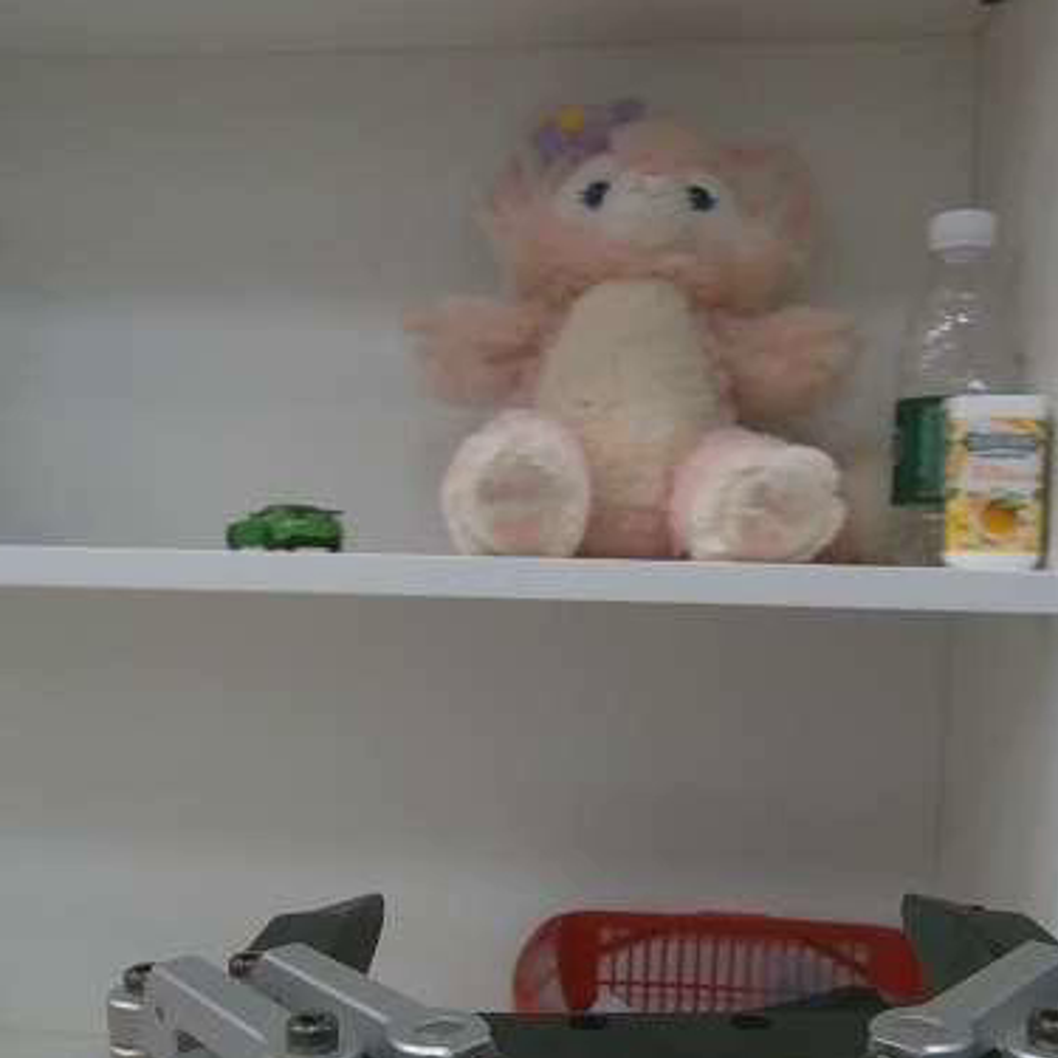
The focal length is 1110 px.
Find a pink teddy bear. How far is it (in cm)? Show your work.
Position in the image: (650, 244)
Endpoints: (413, 325), (853, 335)
Size in pixels = √((853 − 413)² + (335 − 325)²) = 440 px
Physical size ≈ 24.0 cm
Depth = focal length × physical size / size in pixels = 1110 × 24.0 / 440 = 60.5 cm
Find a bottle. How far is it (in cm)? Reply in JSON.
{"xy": [957, 348], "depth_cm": 55.4}
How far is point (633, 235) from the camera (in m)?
0.593
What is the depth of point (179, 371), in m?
0.737
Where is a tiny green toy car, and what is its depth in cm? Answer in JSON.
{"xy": [280, 526], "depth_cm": 55.3}
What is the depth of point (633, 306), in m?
0.594
